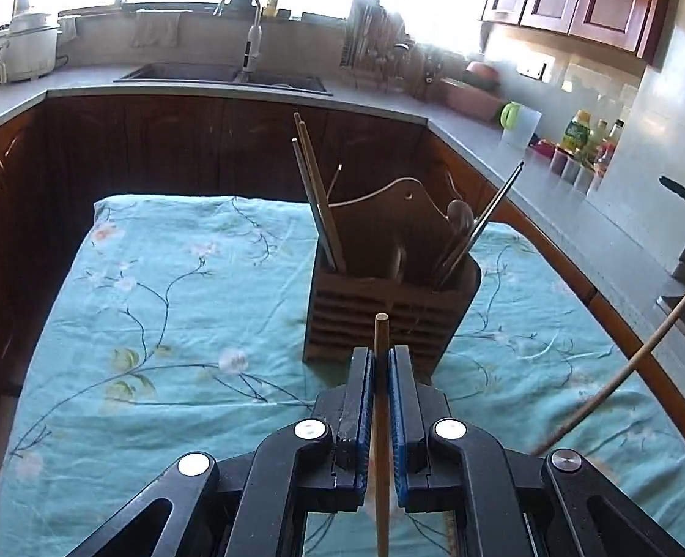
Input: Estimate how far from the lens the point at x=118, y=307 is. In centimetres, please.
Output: 37.2 centimeters
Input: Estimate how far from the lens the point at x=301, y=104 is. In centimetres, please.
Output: 115.6 centimeters
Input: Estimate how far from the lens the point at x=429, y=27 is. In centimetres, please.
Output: 163.0 centimeters
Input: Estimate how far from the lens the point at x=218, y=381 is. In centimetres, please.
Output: 33.5 centimeters
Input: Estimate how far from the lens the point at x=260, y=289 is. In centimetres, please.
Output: 44.9 centimeters
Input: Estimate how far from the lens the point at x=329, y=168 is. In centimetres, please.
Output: 131.9 centimeters
